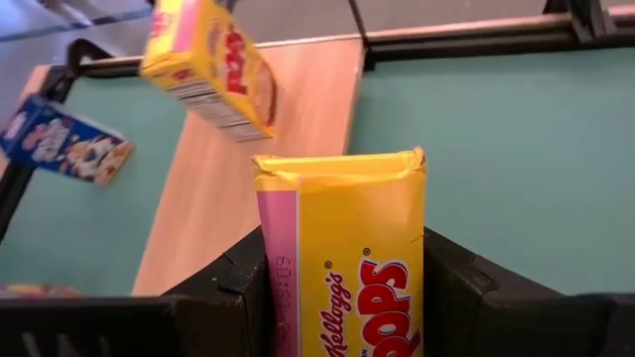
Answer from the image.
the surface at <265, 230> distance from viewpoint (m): 0.072
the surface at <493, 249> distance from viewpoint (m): 0.252
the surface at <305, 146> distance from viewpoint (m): 0.293
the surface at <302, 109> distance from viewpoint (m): 0.307
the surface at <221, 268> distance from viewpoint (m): 0.068
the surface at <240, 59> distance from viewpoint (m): 0.260
